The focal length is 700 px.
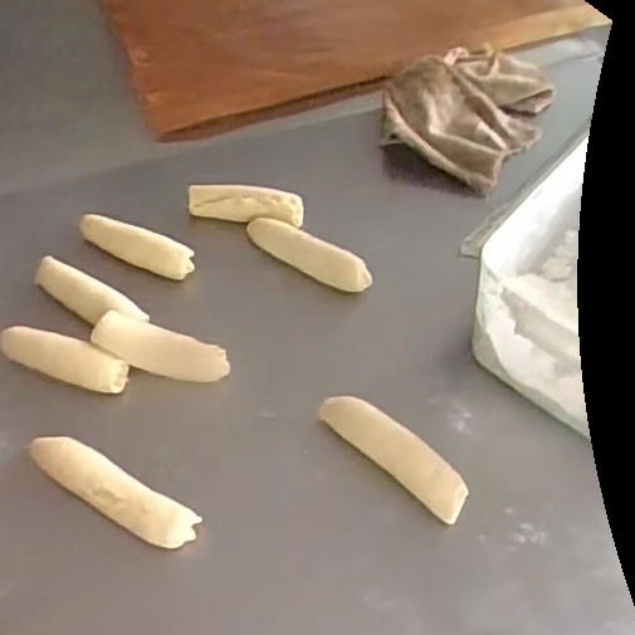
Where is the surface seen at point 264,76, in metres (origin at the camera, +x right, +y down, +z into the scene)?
(-0.060, -0.276, 0.808)

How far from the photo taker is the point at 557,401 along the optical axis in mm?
508

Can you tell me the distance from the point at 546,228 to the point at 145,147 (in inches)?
17.97

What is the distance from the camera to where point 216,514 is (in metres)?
0.487

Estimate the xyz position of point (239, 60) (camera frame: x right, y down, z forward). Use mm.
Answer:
(-93, -306, 845)

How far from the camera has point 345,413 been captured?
1.701 ft

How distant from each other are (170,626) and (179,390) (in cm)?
18.5

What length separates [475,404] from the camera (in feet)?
1.792

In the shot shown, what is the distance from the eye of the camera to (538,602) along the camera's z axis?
0.449 meters

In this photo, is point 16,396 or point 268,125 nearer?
point 16,396

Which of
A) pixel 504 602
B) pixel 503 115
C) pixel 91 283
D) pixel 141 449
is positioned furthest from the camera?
pixel 503 115

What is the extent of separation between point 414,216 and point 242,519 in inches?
13.24

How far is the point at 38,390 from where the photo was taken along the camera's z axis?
56.1 cm

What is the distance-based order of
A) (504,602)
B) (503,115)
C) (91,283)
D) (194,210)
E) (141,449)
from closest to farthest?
(504,602) → (141,449) → (91,283) → (194,210) → (503,115)

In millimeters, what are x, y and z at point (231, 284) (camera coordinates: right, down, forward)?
(-76, -29, 630)

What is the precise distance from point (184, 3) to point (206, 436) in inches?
25.67

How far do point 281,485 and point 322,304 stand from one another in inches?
7.13

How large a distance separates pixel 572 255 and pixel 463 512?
272 mm

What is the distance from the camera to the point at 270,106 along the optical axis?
80.2 centimetres

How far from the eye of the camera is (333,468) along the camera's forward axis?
0.510 meters

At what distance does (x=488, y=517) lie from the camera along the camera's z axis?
0.486m

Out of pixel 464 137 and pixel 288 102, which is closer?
pixel 464 137

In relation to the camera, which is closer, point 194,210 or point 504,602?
point 504,602
